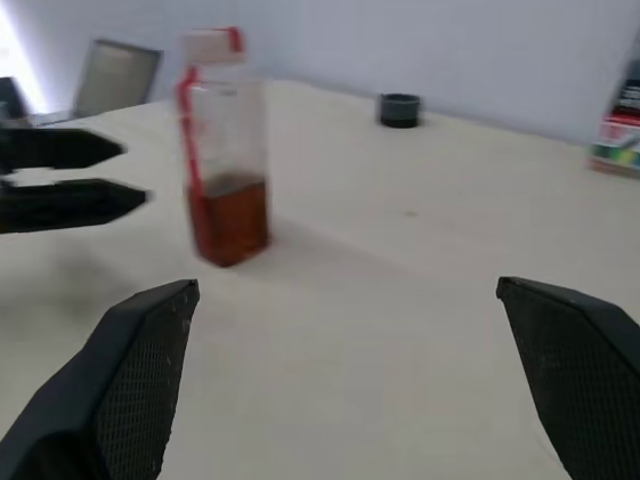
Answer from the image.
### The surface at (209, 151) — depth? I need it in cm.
31.6

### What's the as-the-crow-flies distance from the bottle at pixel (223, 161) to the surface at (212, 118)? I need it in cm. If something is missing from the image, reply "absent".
3.2

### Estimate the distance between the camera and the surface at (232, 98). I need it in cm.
31.0

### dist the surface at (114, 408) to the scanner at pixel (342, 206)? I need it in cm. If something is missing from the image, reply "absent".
absent

